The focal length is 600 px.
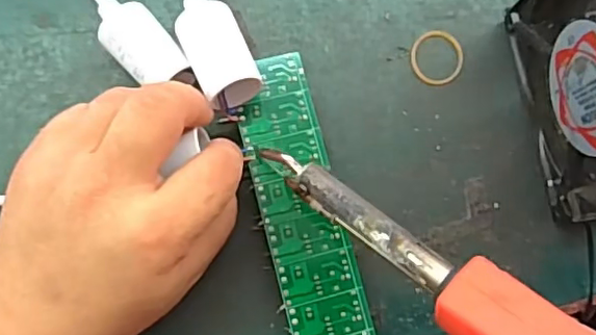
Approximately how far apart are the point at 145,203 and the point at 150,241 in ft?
0.05

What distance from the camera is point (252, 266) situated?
30.7 centimetres

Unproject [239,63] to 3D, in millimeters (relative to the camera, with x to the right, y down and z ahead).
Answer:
(-27, -48, 290)

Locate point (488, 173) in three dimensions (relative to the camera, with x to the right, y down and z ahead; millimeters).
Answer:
(103, 3, 320)

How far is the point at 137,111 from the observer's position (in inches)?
9.49

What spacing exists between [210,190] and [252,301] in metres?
0.08

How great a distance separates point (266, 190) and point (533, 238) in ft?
0.47

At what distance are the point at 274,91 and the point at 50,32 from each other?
0.12m

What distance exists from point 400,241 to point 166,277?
96 millimetres

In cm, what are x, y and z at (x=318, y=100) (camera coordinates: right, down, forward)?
(1.2, -3.5, 32.0)

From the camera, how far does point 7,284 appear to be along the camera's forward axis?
0.25m

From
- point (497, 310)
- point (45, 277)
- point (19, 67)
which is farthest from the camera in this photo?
point (19, 67)

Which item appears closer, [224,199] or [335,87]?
[224,199]

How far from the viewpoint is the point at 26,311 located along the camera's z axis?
0.812 feet

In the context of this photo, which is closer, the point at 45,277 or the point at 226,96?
the point at 45,277

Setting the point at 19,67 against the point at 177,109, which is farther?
the point at 19,67

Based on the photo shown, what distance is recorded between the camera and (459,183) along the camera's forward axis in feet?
1.04

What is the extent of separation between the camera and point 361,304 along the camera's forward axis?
0.29 metres

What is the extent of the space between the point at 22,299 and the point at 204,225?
78mm

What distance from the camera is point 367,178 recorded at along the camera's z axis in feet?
1.03

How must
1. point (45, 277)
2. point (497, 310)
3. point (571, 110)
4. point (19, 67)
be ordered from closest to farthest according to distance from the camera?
1. point (497, 310)
2. point (45, 277)
3. point (571, 110)
4. point (19, 67)

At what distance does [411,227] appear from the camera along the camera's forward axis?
12.26 inches

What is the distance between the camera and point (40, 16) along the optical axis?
0.32 meters
